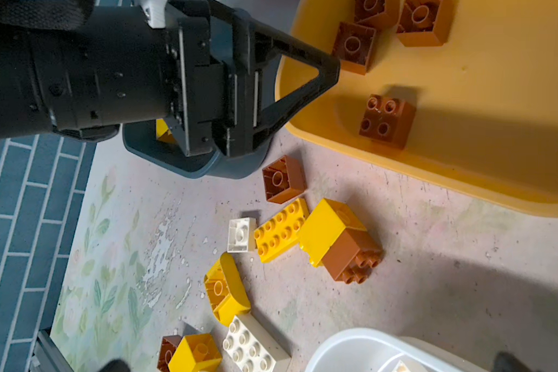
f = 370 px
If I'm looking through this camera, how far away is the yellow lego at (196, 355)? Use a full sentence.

The distance from the camera to the yellow lego at (196, 355) comes out to 35.6 cm.

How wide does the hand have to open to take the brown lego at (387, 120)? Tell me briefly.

Measured across, the brown lego at (387, 120) comes to 3.6 cm.

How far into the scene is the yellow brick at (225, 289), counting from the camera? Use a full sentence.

Seen from the camera, the yellow brick at (225, 289) lies at a depth of 36.1 cm.

